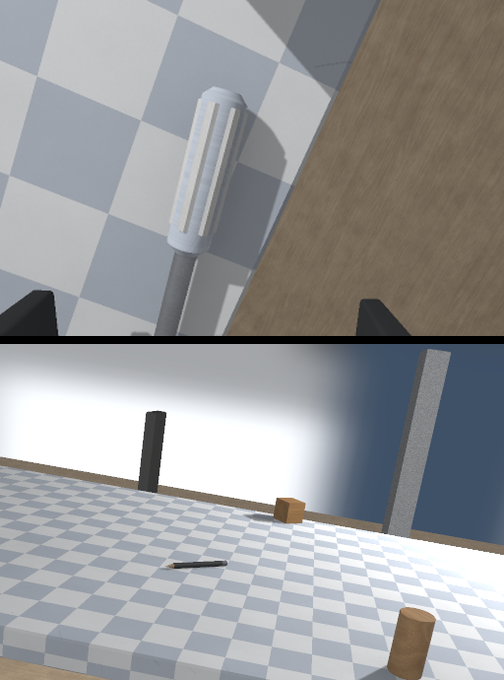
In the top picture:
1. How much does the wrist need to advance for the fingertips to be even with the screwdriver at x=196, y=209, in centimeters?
Roughly 0.8 cm ahead of the tips.
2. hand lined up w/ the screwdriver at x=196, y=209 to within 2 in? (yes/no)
Yes
